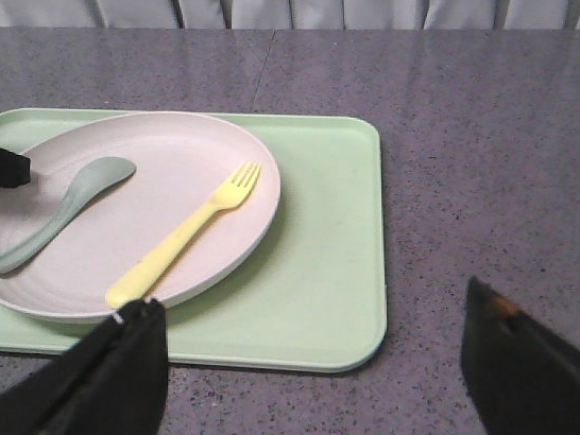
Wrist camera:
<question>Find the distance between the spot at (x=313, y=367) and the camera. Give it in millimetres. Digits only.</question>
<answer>304</answer>
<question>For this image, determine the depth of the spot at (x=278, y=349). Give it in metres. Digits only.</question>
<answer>0.319</answer>
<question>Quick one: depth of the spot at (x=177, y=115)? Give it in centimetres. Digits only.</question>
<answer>46.8</answer>
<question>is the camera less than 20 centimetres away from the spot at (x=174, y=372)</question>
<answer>No.</answer>
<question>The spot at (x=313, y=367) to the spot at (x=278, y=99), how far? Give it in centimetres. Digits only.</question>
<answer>32.2</answer>
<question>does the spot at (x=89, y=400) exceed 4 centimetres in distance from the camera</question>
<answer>Yes.</answer>
